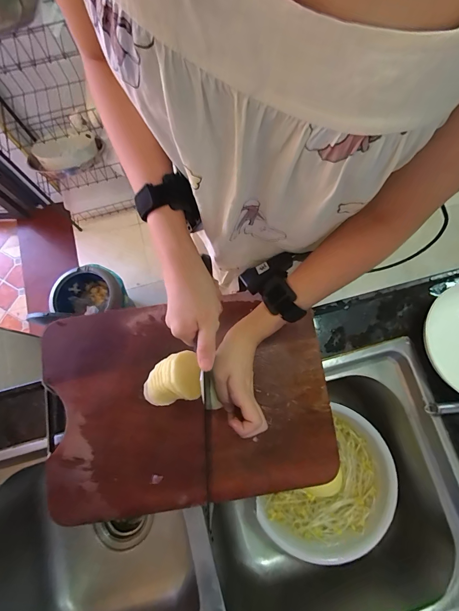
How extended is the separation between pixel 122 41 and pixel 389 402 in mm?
580

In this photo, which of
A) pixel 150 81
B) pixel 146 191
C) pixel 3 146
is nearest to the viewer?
pixel 150 81

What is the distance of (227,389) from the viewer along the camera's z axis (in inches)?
14.45

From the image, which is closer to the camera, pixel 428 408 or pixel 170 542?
pixel 428 408

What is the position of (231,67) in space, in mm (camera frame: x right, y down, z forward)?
(1, -133, 172)

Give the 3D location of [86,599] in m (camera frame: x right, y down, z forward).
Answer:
(-0.246, 0.505, 0.530)

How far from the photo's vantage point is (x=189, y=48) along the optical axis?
0.168 metres

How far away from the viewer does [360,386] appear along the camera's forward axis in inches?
22.51

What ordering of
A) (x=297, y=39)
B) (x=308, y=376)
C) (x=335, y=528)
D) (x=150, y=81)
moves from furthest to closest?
(x=335, y=528) > (x=308, y=376) > (x=150, y=81) > (x=297, y=39)

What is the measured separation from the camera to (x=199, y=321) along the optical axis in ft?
1.061

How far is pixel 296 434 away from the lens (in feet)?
1.402

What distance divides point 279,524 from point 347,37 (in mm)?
638

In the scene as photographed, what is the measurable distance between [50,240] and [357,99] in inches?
63.49

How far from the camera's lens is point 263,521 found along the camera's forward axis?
1.702 ft

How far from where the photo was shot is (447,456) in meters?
0.439

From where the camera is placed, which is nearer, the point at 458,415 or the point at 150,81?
the point at 150,81

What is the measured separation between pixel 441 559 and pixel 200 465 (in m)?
0.370

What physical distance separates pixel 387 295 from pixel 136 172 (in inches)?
15.92

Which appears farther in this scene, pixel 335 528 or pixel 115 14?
pixel 335 528

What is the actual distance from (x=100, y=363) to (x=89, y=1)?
384 mm

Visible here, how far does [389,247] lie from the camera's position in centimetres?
30.9

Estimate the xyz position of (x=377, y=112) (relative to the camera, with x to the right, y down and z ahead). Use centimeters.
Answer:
(8.3, -10.8, 17.3)

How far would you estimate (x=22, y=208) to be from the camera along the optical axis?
138.9 centimetres
